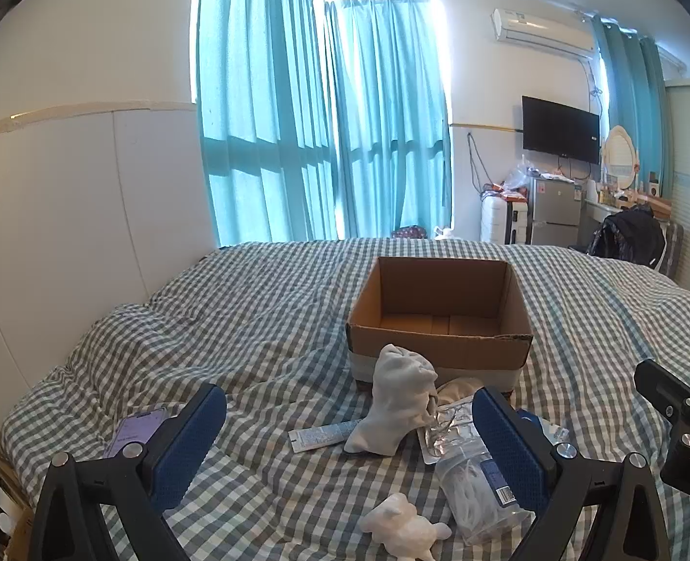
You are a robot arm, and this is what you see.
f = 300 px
Question: Is the camera closer to the purple phone at pixel column 134, row 430 than to the wall television at pixel column 559, row 129? Reply YES or NO.
Answer: YES

Question: How much distance lies between the small white tube at pixel column 318, row 436 and the purple phone at pixel column 134, row 430, point to point?
Answer: ~9.6in

Question: Does the grey sock at pixel column 394, row 401 fall at a range of less than 26in from the camera? Reply YES or NO.
Answer: YES

Question: Which is the more distant of the open cardboard box at pixel column 438, row 305 and the small white tube at pixel column 318, row 436?
Answer: the open cardboard box

Question: please estimate depth for the small white animal figurine at pixel column 404, row 528
Answer: ~6.8in

